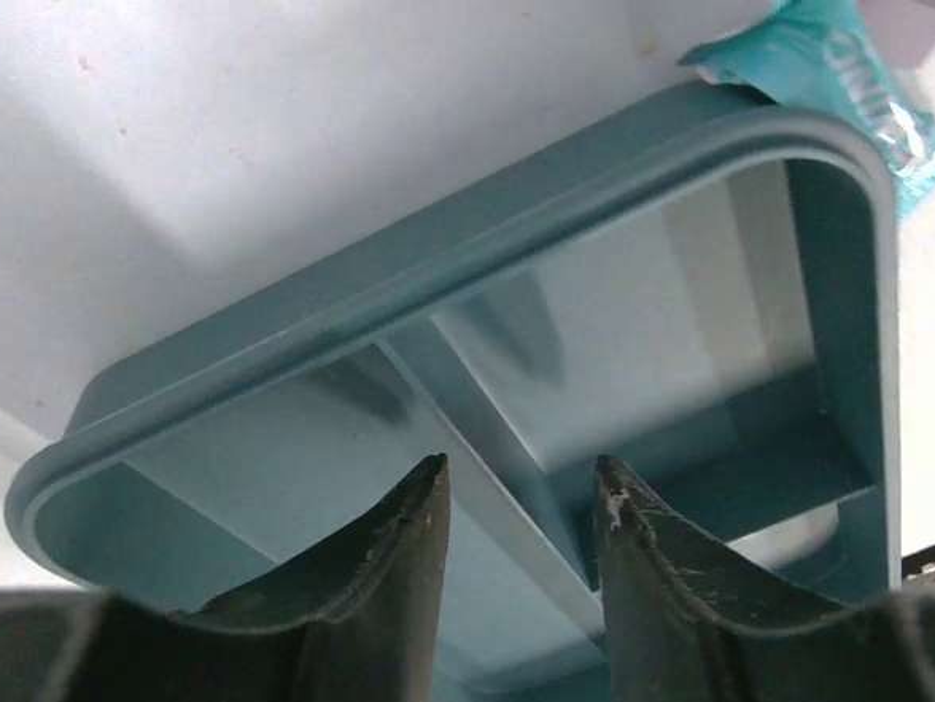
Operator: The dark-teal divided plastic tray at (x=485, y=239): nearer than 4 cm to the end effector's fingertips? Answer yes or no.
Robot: no
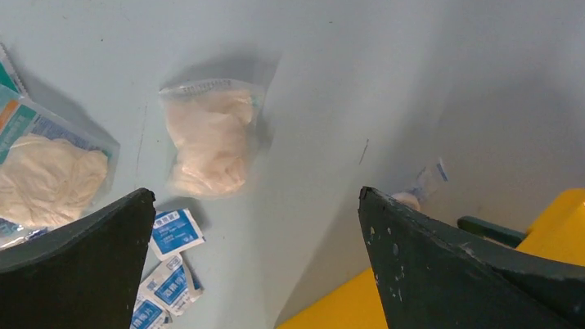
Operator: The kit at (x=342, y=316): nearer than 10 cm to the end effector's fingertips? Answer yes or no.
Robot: no
